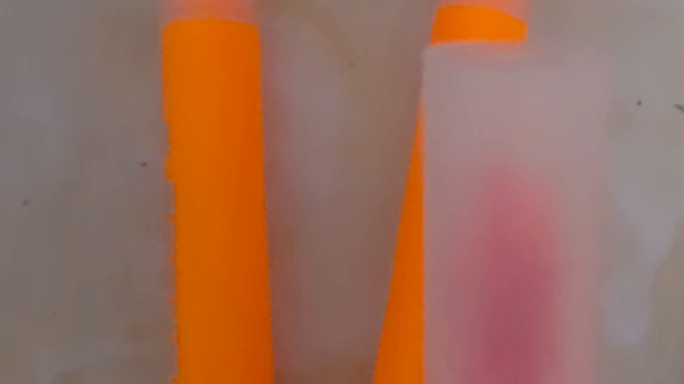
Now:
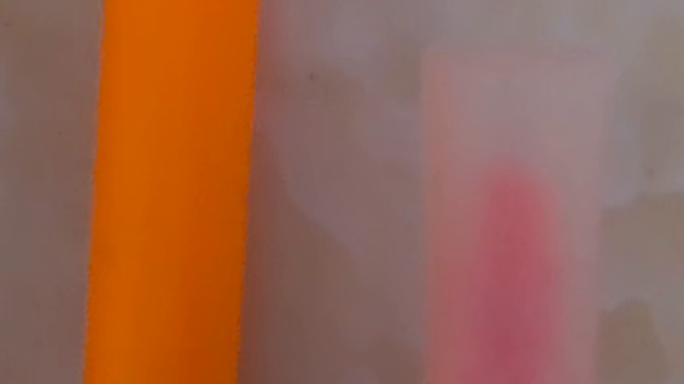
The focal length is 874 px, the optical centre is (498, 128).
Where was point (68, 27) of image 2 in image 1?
[390, 69]
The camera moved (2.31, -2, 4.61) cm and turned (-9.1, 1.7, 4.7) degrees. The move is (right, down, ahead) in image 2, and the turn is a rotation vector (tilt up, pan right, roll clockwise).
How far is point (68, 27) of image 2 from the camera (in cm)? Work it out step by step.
In image 1: (390, 69)
Lens distortion: small
Corrected for the turn = (390, 69) rotated by (9.1, -1.7, -4.7) degrees = (350, -63)
Parallax in x = 350 − 68 = 282 px
Pixels from centre = 350 − 498 = -148 px
Depth = (focal length × move right − pixels from centre × move ahead) / parallax = (874 × 2.31 − (-148) × 4.61) / 282 = (2018.94 − (-682.28)) / 282 = 2701.22 / 282 = 9.6 cm
